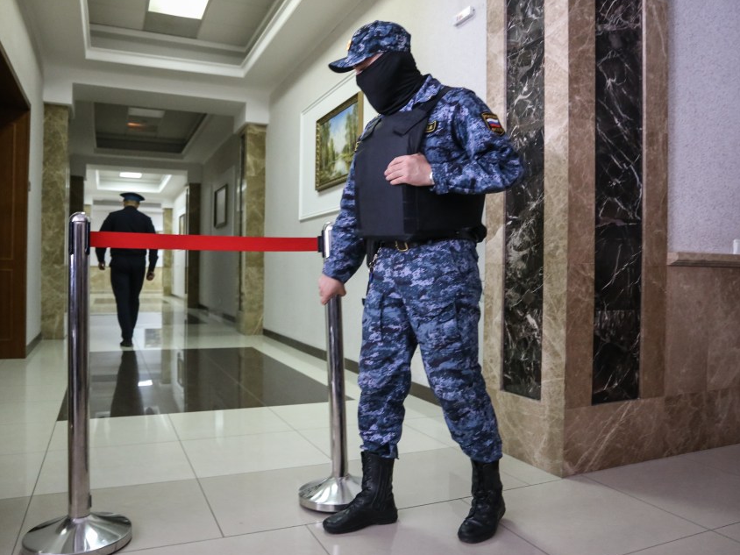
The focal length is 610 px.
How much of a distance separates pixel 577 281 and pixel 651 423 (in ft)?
2.52

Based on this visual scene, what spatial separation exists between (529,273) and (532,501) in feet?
3.01

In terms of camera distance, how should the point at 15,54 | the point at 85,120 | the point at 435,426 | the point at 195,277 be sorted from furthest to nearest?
the point at 195,277 → the point at 85,120 → the point at 15,54 → the point at 435,426

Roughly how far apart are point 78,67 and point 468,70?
16.5 ft

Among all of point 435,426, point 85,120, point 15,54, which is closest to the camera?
point 435,426

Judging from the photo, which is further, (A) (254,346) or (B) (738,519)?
(A) (254,346)

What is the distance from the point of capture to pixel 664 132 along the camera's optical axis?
2638 millimetres

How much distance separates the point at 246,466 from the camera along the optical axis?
2.50 m

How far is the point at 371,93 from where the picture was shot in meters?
1.92

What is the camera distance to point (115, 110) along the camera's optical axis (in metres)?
9.22

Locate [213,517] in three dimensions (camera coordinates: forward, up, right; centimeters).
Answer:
(195, -77, -50)

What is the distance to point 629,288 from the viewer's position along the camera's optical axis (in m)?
2.57

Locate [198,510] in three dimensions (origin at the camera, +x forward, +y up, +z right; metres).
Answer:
(2.00, -0.77, -0.57)

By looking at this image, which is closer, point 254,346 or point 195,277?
point 254,346

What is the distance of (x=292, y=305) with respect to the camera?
636 centimetres

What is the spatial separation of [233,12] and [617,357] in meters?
4.91

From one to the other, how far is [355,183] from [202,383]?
2.75 metres

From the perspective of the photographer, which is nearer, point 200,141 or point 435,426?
point 435,426

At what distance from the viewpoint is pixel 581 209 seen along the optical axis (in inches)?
95.4

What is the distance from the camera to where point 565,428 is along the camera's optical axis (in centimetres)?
239

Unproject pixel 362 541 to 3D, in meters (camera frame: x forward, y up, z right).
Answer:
(1.79, -0.78, -0.02)

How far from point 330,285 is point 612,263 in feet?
4.02

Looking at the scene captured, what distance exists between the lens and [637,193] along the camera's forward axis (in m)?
2.58
